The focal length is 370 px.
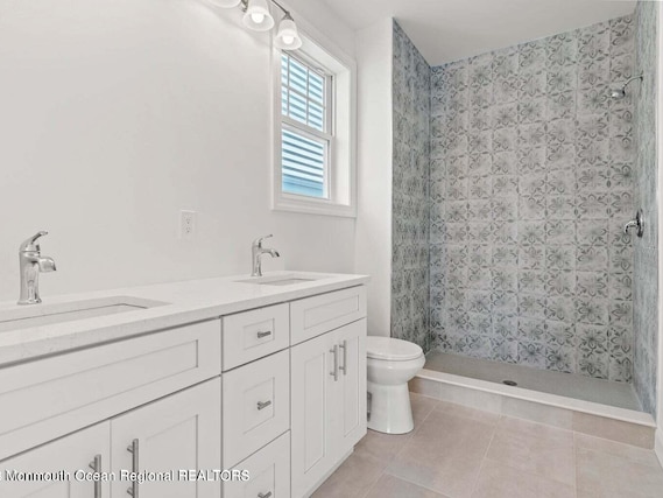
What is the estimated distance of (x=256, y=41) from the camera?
186 cm

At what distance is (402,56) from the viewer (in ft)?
9.00

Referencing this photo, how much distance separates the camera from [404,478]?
1.61m

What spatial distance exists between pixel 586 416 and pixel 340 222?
70.9 inches

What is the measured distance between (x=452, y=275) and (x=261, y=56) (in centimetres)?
227

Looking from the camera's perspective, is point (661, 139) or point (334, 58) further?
point (334, 58)

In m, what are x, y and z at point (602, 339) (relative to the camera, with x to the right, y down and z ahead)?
(1.96, 0.66, 2.65)

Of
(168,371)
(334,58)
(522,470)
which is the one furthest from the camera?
(334,58)

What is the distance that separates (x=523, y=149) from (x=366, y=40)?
4.86 feet

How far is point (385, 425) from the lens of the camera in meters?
2.00

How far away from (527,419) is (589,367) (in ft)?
3.08

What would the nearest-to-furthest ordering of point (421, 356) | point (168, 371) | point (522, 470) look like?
1. point (168, 371)
2. point (522, 470)
3. point (421, 356)

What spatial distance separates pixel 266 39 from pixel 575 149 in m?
2.32

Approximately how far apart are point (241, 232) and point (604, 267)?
8.35ft

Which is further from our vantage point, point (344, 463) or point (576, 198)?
point (576, 198)

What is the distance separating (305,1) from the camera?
2203 mm

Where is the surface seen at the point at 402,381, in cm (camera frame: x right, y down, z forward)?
(39, 72, 200)

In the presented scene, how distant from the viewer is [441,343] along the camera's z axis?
3.23 meters

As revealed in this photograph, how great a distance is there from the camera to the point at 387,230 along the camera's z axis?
2.57 meters

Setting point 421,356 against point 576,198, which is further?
point 576,198

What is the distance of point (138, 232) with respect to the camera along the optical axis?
136 cm

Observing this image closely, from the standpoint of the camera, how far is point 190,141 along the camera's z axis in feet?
5.10

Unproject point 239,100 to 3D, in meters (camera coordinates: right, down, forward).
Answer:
(-0.45, -0.72, 1.77)
